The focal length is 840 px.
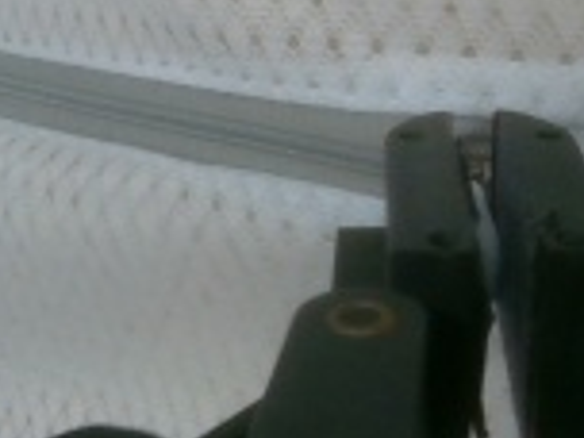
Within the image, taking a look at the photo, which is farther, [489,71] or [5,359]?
[5,359]

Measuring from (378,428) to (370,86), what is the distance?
9.9 centimetres

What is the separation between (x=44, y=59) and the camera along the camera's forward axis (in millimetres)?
206

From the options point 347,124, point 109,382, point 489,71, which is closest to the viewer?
point 489,71

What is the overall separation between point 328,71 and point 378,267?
0.261 feet

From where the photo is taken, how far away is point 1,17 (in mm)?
214

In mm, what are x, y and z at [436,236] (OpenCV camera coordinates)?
(14, 2, 81)

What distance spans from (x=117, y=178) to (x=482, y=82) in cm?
8.9

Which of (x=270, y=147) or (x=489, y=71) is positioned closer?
(x=489, y=71)

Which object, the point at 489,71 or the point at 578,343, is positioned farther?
the point at 489,71

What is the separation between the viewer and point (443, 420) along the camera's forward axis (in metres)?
0.081

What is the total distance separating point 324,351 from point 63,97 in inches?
5.85

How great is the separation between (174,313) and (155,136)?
0.037 metres

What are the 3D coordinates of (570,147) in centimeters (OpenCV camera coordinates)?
(3.3, -0.8, 9.4)

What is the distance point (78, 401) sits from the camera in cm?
20.1

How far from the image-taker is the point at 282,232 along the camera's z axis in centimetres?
16.4

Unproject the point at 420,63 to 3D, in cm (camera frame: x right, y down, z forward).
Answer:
(2.2, -2.7, 14.1)

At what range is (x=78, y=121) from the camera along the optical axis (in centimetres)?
19.6

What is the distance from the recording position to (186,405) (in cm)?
18.2

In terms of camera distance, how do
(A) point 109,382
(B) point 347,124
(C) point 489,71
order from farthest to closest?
(A) point 109,382
(B) point 347,124
(C) point 489,71

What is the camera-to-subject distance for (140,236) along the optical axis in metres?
0.183

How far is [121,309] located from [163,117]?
0.043 meters

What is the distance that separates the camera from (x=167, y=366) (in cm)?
18.4
